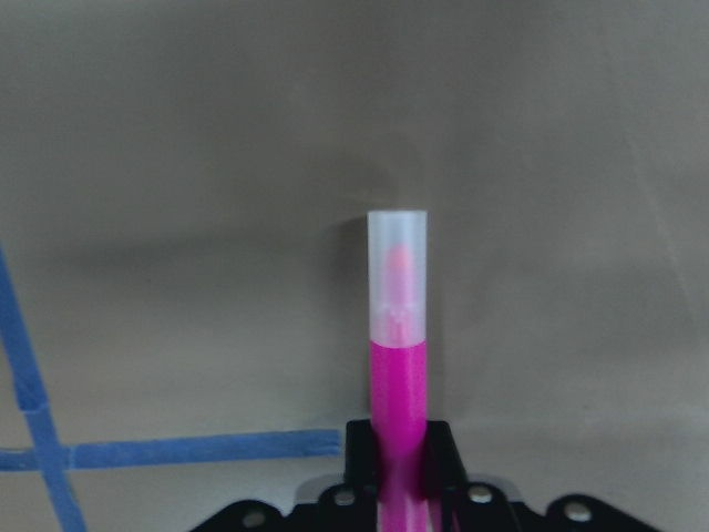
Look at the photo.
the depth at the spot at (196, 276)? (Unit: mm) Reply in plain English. The camera is 157mm from the spot at (196, 276).
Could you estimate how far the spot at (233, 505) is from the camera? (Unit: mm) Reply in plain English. About 106mm.
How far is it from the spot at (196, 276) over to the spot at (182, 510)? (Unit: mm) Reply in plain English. Close to 88mm.
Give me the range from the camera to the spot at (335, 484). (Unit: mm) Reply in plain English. Close to 116mm.
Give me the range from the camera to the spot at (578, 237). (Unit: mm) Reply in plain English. Its depth is about 144mm.
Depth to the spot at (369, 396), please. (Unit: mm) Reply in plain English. 163mm or so.
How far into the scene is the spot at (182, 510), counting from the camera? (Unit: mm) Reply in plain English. Its depth is about 182mm.
